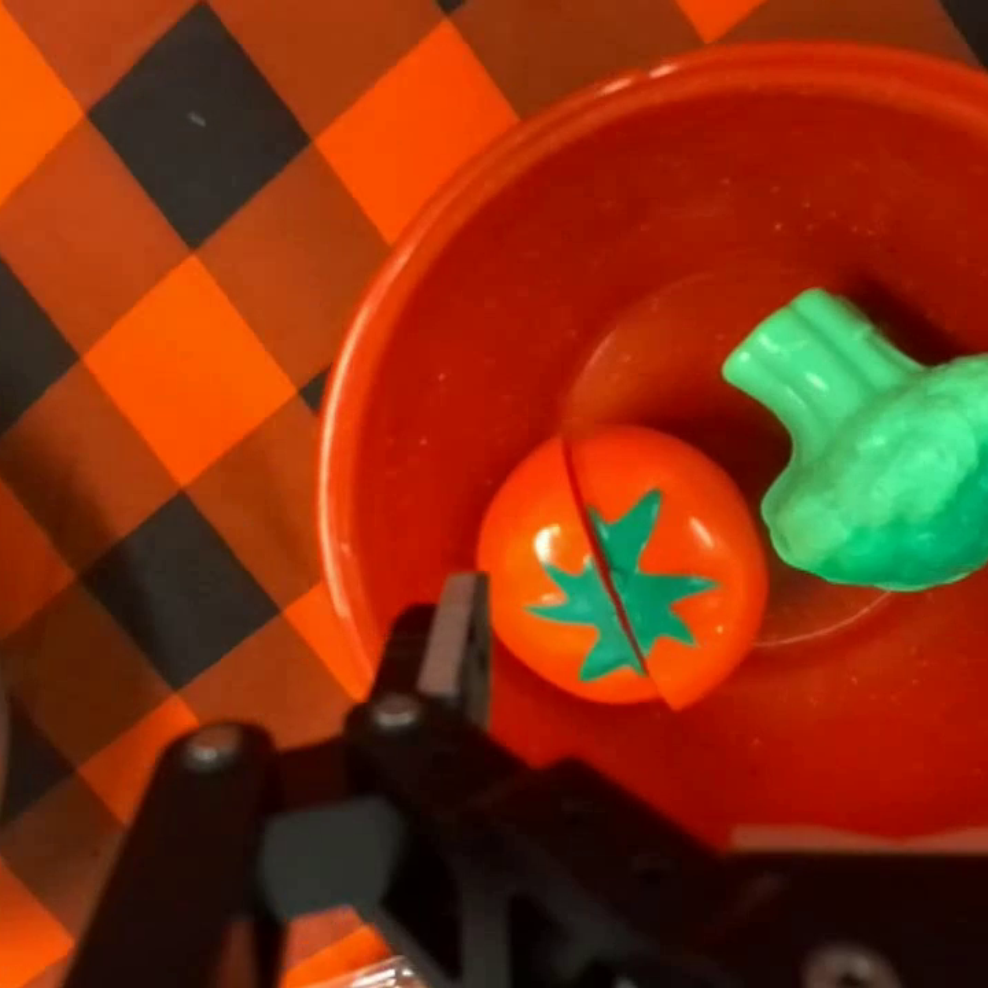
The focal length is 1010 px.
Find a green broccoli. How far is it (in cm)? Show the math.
Pixel: (892, 505)
Edge pixels: (823, 576), (903, 355)
Size in the image = √((903 - 823)² + (576 - 355)²) = 235 px
Physical size ≈ 4.6 cm
Depth = focal length × physical size / size in the image = 1010 × 4.6 / 235 = 19.8 cm
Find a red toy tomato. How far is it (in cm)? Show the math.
Pixel: (618, 553)
Edge pixels: (477, 553), (765, 576)
Size in the image = √((765 - 477)² + (576 - 553)²) = 289 px
Physical size ≈ 5.8 cm
Depth = focal length × physical size / size in the image = 1010 × 5.8 / 289 = 20.3 cm
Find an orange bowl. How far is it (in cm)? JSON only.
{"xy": [758, 173], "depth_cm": 19.0}
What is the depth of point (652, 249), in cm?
20.9
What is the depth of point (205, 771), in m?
0.10
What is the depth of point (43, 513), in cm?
26.3
